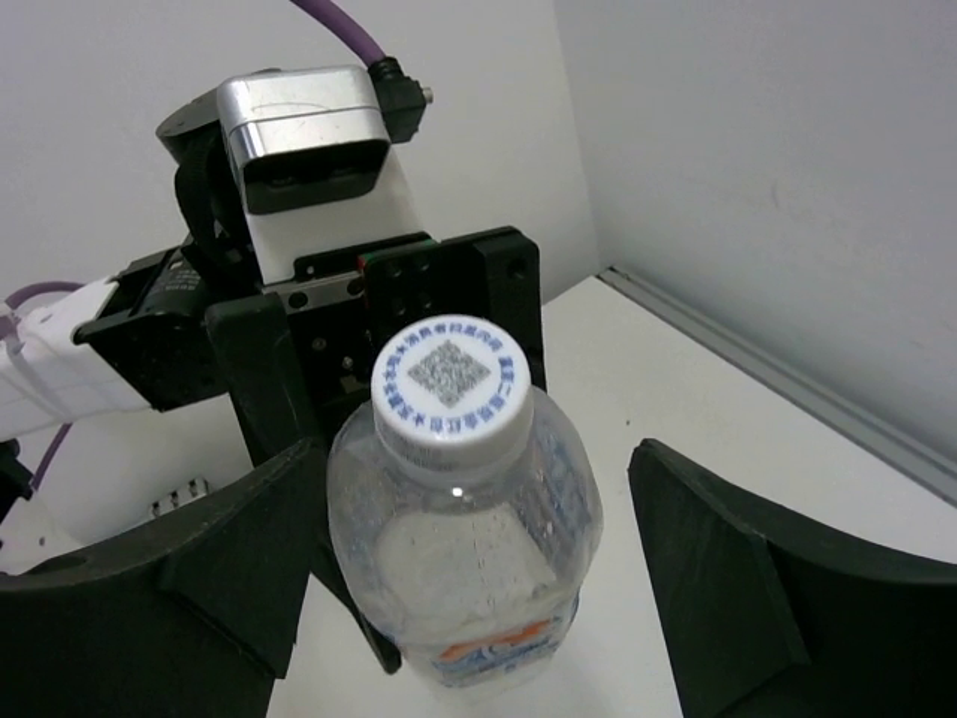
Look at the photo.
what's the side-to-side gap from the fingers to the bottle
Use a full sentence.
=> Lining my fingers up with the bottle takes a sideways move of 2 millimeters left.
